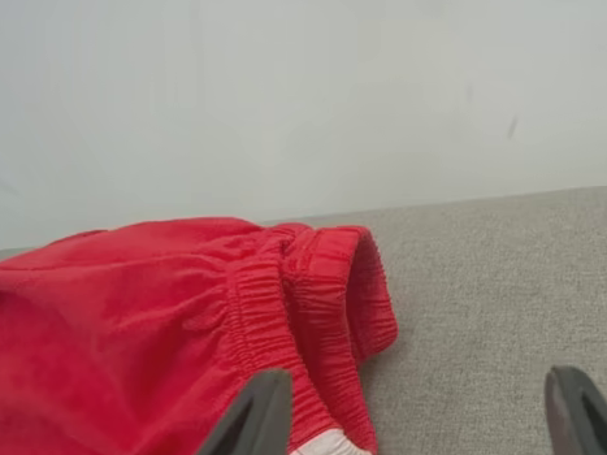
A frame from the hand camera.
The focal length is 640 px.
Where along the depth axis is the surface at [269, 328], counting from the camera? 20.2 cm
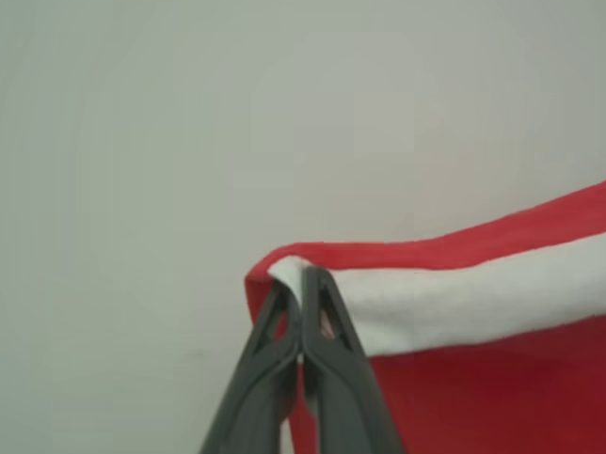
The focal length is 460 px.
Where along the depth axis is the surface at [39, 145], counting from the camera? 23.3 cm
